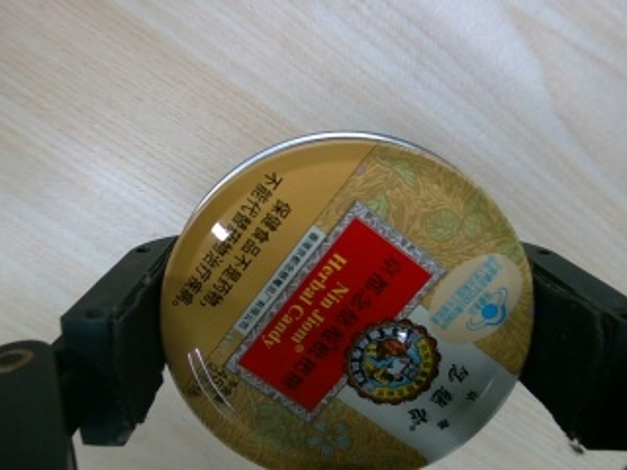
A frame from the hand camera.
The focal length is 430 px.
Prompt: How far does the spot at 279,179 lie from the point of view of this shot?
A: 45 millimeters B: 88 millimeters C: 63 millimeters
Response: C

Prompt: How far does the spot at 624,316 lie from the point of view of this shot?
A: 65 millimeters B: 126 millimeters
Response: A

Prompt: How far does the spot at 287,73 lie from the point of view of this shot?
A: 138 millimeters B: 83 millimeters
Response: A

